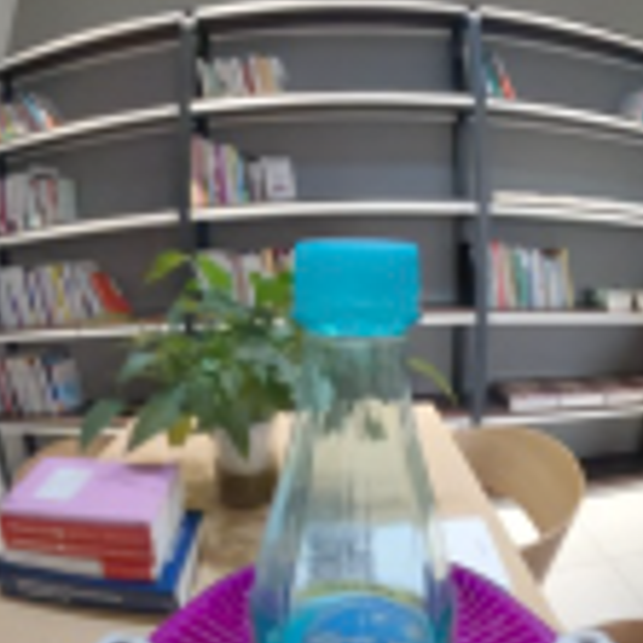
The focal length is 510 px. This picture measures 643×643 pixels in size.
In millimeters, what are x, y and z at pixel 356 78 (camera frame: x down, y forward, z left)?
(-1033, 1965, -136)

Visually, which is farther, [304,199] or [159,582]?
[304,199]

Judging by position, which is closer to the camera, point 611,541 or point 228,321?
point 228,321

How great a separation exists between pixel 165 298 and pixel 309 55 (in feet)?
3.990

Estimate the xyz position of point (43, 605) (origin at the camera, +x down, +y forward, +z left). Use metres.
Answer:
(0.316, 0.448, 0.327)

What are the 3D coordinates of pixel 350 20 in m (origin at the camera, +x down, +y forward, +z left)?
(-1.251, 1.823, -0.104)

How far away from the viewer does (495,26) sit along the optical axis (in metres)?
1.751

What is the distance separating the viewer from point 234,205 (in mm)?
1848

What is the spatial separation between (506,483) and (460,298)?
48.04 inches

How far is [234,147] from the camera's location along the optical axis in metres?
1.856

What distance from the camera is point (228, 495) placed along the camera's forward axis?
2.298 feet

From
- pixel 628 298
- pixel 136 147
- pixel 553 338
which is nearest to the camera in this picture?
pixel 628 298

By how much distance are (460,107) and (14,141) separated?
1.799 meters

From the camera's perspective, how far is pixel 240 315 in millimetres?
655

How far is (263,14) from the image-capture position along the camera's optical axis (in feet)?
5.574

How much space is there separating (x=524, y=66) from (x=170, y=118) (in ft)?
4.981

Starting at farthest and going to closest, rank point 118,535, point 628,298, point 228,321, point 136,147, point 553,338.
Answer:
point 553,338, point 136,147, point 628,298, point 228,321, point 118,535

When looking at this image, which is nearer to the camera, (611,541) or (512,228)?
(611,541)

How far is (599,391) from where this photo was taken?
1.936 m

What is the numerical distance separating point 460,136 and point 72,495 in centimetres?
195.7

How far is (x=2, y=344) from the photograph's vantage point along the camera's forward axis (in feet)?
7.043

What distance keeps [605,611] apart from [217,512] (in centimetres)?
134.0

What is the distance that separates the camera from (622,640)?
412 millimetres
